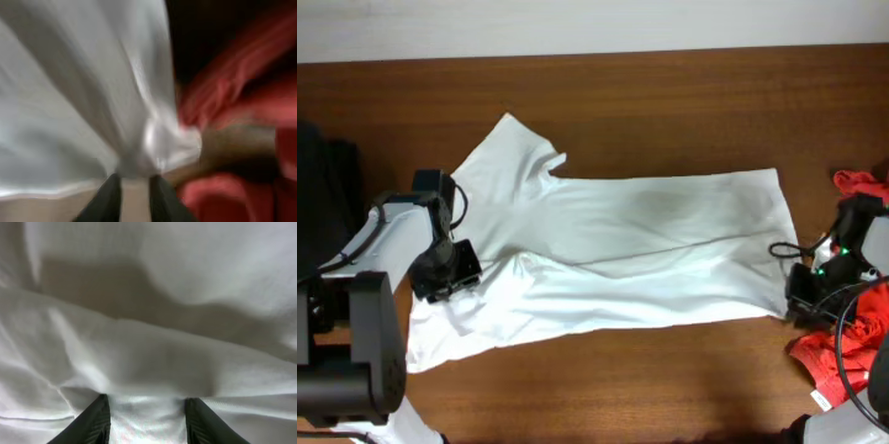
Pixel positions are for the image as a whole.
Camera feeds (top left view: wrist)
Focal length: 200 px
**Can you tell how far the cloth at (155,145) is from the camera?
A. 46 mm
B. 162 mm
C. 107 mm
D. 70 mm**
C. 107 mm

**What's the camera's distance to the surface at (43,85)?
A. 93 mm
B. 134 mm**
A. 93 mm

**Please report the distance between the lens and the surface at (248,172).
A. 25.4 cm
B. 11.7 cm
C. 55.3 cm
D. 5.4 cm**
B. 11.7 cm

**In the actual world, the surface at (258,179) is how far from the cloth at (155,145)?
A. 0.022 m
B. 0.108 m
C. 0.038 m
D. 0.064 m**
D. 0.064 m

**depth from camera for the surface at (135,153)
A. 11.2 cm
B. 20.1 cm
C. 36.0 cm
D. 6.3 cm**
A. 11.2 cm

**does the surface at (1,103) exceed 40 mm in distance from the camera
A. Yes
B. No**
A. Yes

